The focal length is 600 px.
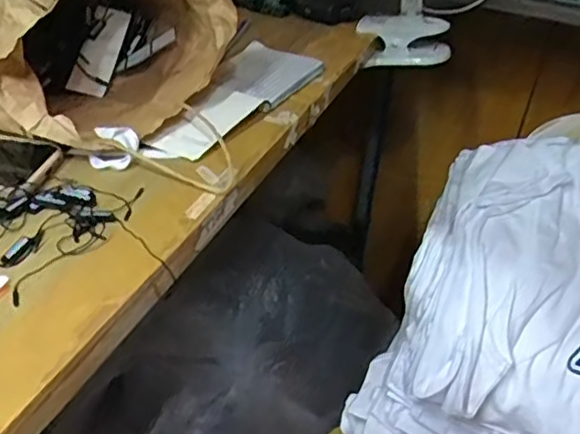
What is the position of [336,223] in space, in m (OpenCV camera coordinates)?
(0.102, 0.014, 1.313)

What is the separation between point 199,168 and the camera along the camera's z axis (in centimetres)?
53.8

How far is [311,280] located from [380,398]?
410 mm

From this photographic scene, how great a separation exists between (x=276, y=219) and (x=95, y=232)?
2.959ft

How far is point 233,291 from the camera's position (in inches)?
38.06

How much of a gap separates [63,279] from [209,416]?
59.0 cm

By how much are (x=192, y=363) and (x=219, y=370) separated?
4.7 centimetres

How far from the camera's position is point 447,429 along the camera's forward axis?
0.67m

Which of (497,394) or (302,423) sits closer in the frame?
(497,394)

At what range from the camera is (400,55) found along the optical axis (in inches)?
34.44

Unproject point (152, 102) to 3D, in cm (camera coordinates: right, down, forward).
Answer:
(-13.8, -11.5, 60.3)

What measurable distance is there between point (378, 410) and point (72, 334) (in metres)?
0.43

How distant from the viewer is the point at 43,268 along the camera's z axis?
414 millimetres

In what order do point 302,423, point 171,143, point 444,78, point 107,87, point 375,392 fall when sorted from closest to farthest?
point 171,143, point 107,87, point 375,392, point 302,423, point 444,78

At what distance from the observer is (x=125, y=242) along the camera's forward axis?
0.45m

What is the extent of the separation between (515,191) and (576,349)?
0.20 meters

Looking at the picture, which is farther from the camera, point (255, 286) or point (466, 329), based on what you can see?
point (255, 286)

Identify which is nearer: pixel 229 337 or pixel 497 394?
pixel 497 394

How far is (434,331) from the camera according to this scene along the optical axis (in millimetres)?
642

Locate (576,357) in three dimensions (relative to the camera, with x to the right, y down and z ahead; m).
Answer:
(0.308, 0.151, 0.642)

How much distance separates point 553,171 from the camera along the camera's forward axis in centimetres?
75.3

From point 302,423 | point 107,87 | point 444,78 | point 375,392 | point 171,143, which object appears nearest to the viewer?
point 171,143

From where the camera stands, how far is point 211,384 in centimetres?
97.3
